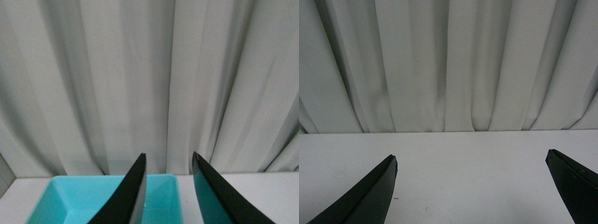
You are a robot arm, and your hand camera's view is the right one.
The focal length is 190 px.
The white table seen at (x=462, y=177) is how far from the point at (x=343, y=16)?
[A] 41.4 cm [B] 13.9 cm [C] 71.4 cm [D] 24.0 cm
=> A
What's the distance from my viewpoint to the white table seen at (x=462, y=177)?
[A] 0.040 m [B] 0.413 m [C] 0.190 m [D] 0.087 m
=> B
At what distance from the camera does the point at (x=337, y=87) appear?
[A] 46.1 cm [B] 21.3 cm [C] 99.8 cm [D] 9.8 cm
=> A
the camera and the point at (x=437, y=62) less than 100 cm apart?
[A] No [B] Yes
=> B
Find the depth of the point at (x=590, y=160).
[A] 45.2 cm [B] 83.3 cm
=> A
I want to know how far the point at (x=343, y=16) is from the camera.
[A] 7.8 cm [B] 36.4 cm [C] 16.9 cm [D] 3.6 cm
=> B
